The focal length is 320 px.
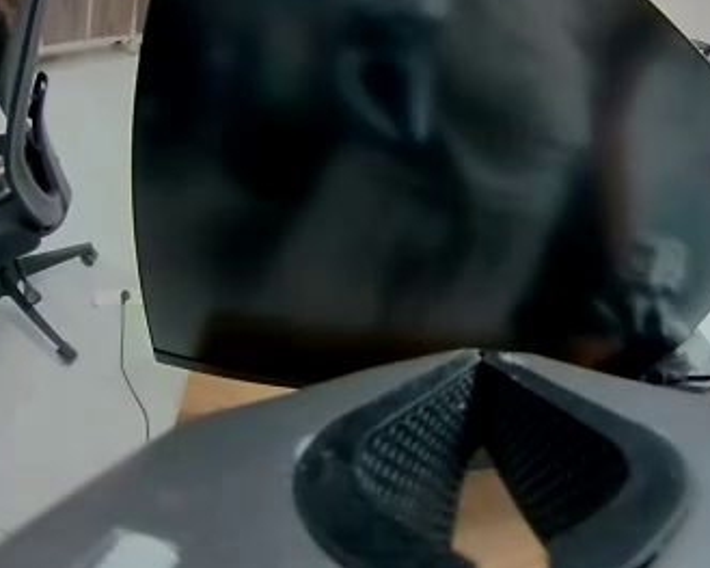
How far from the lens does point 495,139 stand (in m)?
0.146

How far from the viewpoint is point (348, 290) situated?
21.5 centimetres

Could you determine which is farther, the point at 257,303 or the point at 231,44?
the point at 257,303

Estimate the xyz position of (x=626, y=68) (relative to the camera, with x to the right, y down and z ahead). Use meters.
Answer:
(0.142, -0.113, 0.108)

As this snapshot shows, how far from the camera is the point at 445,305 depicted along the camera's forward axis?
226mm

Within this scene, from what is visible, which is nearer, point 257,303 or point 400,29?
point 400,29

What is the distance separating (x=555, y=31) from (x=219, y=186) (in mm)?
190

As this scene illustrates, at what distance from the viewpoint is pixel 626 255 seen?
0.655ft

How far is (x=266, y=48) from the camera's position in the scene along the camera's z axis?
0.125 metres

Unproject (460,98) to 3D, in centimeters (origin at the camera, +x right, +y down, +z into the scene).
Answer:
(4.7, -8.8, 13.3)

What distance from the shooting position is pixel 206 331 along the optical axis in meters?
0.248

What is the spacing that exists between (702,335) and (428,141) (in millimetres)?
1011

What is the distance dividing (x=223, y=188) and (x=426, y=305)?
5.66 inches

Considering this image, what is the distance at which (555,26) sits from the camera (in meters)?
0.102

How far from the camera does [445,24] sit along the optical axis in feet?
0.363

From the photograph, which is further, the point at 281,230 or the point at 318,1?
the point at 281,230

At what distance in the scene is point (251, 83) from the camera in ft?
0.445

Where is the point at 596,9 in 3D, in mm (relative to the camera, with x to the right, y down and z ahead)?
(111, -132, 92)

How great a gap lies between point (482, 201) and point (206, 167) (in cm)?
15.0

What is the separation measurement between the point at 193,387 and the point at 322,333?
205 millimetres

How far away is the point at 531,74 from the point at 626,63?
0.062 m
